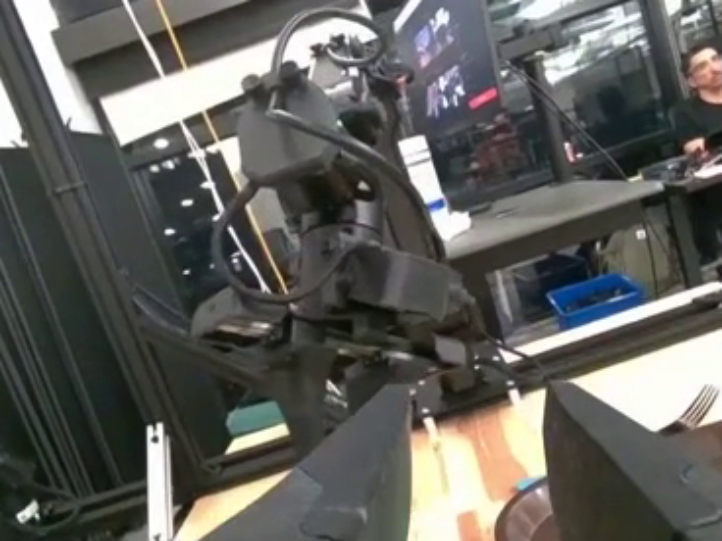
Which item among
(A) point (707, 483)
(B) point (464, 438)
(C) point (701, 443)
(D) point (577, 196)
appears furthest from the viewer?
(D) point (577, 196)

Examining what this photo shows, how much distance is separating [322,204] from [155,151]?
3.498 meters

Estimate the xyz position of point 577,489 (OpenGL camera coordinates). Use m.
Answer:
(0.029, -0.029, -0.081)

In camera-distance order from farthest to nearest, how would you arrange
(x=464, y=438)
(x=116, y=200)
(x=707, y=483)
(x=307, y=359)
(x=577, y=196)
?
1. (x=116, y=200)
2. (x=577, y=196)
3. (x=464, y=438)
4. (x=307, y=359)
5. (x=707, y=483)

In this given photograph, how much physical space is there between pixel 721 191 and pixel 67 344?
3121 millimetres

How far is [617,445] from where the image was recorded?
7.5 cm

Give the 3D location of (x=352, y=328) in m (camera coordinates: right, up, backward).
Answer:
(-0.005, -0.037, -0.401)

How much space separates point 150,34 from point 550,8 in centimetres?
223.7

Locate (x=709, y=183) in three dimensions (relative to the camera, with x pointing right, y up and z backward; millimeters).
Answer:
(1308, 329, -2296)

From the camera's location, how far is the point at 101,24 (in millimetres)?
3653

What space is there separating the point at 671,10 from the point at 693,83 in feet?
2.419

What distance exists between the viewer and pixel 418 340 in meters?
0.428

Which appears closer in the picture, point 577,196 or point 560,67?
point 577,196

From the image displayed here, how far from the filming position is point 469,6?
1.152 meters

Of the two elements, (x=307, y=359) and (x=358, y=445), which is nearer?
(x=358, y=445)

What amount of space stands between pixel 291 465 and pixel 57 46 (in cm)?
361.3

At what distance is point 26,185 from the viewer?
10.053ft

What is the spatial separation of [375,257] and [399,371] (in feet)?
0.267

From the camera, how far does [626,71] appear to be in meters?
3.555

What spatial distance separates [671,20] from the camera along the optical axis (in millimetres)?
3478

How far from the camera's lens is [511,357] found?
2.767 feet

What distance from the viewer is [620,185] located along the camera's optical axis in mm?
1251

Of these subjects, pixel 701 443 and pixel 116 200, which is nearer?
pixel 701 443
